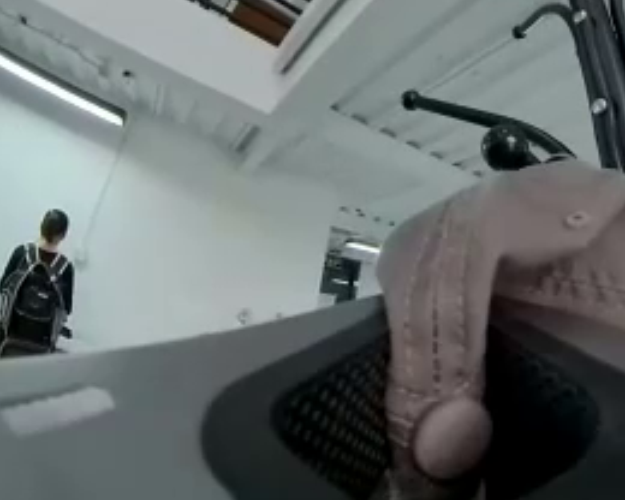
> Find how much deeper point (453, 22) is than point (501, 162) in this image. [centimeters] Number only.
116.5
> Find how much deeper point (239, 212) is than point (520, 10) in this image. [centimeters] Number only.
215.2
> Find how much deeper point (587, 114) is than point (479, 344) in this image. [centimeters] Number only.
150.1
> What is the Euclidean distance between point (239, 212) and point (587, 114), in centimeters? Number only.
278.6
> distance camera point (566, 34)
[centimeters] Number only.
112.0
